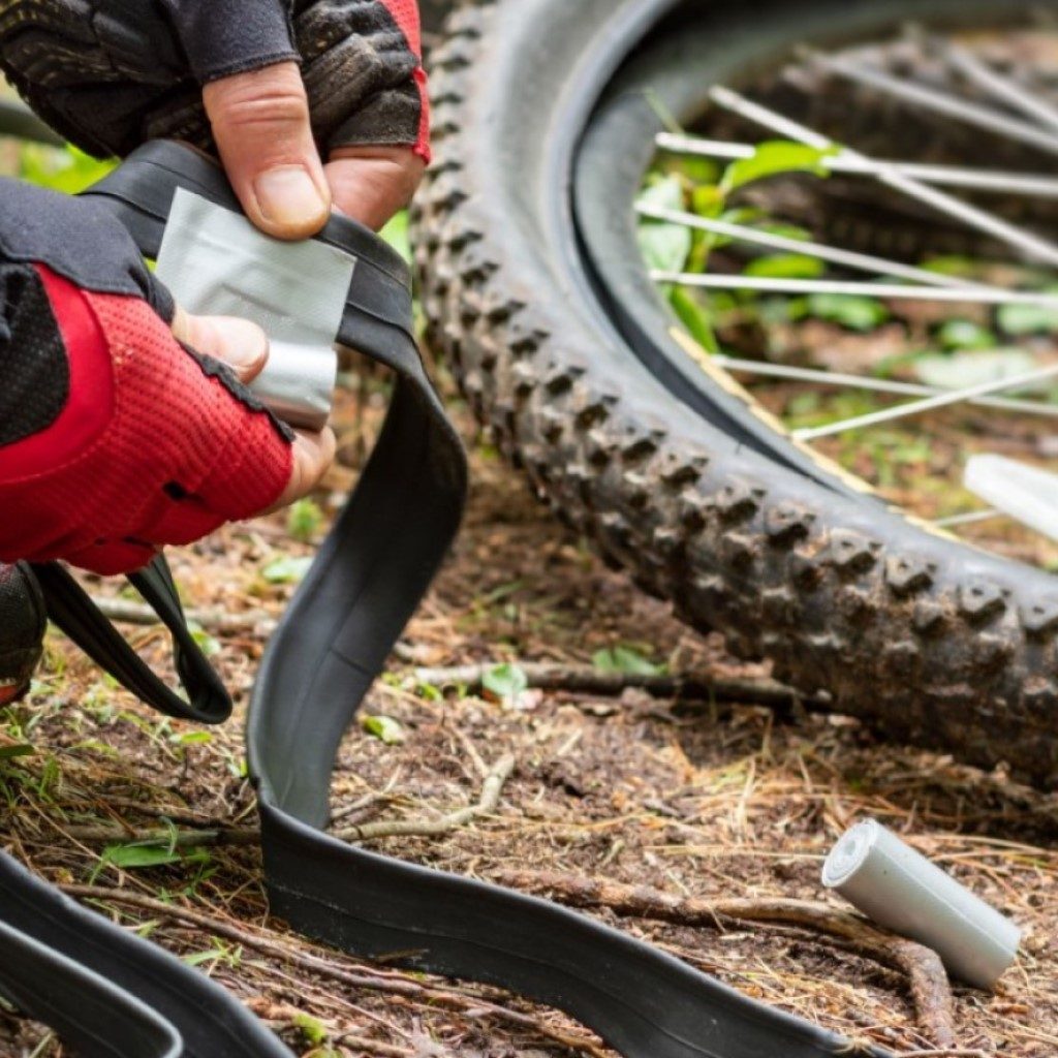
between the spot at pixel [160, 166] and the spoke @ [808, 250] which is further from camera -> the spoke @ [808, 250]
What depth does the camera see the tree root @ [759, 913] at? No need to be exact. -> 529 millimetres
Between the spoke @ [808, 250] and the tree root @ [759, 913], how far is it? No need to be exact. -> 315 millimetres
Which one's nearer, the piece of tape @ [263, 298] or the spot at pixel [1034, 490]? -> the piece of tape @ [263, 298]
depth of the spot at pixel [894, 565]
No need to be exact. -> 603 millimetres
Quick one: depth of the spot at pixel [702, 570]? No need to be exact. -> 626 millimetres
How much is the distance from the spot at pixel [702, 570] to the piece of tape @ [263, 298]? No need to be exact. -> 173 millimetres
